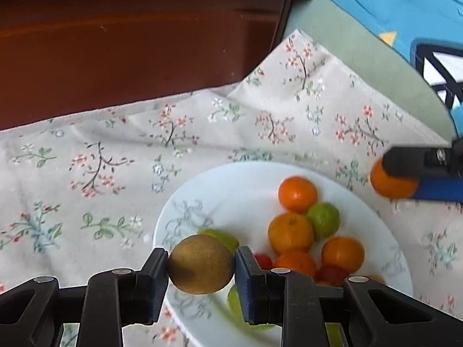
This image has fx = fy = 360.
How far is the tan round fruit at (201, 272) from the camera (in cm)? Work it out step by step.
Actual size ≈ 2.5 cm
Edges: (201, 234), (201, 294)
Size in pixels = 294 - 234 = 60 px
Distance from the camera = focal length × actual size / size in pixels = 360 × 2.5 / 60 = 15.0 cm
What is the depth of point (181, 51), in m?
0.344
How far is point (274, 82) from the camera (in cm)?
39.3
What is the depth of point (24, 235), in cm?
22.9
